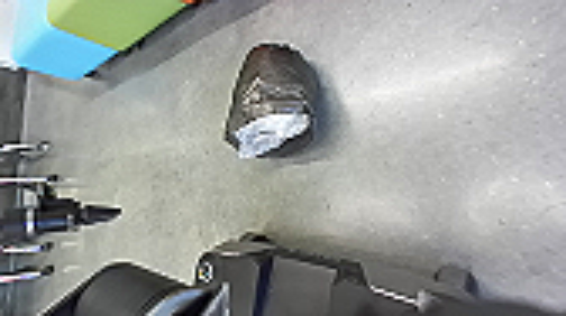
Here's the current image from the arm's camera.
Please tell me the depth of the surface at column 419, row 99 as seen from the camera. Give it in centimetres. About 81.3 cm.
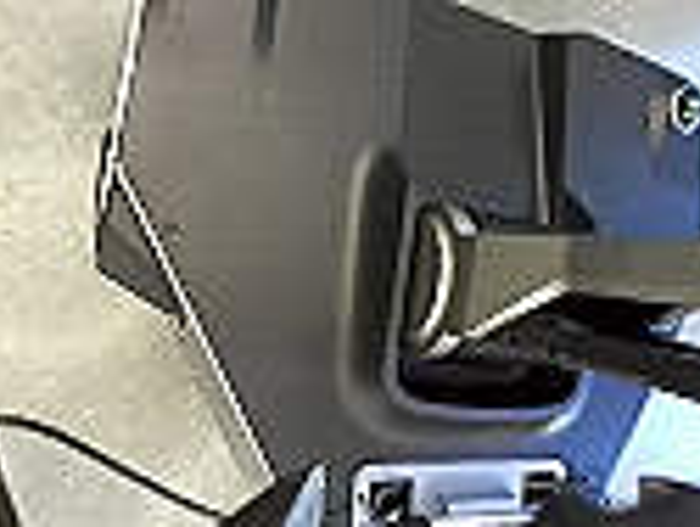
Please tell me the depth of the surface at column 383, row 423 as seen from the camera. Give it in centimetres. About 43.0 cm.
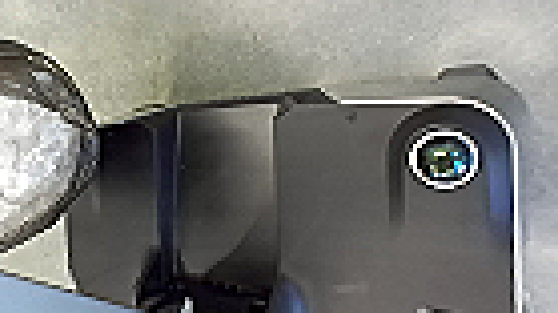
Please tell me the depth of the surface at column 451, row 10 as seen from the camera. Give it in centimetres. About 55.7 cm.
